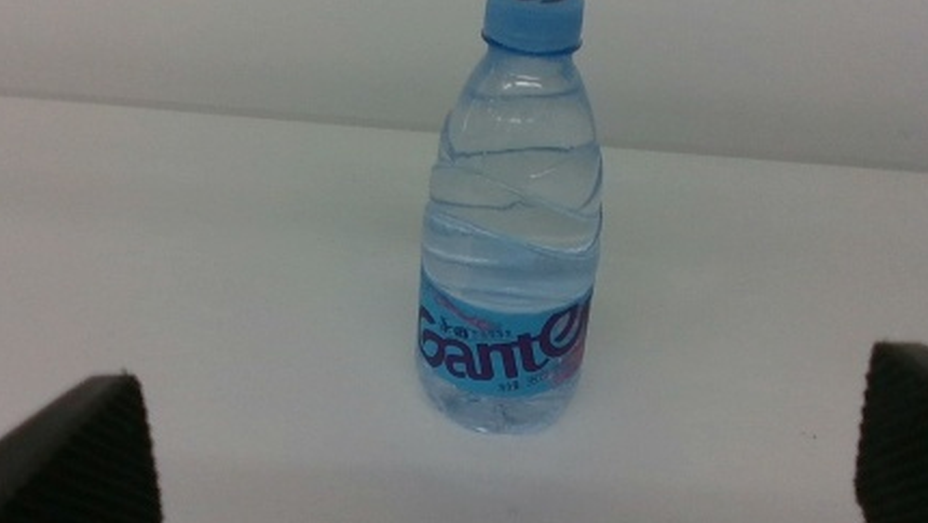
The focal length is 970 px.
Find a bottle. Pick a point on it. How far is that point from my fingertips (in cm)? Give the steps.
Where the fingertips would meet: pixel (518, 461), depth ≈ 11.9 cm
Bottle: pixel (512, 210), depth ≈ 32.9 cm
Forward = object depth - fingertip depth = 32.9 - 11.9 = 21.0 cm
Right of the fingertips ≈ 1.1 cm
Down from the fingertips ≈ -2.8 cm
Total distance = √(forward² + right² + down²) = √(21.0² + 1.1² + (-2.8)²) = 21.2 cm
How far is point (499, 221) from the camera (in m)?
0.331
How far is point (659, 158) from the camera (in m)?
0.611
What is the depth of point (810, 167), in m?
0.616
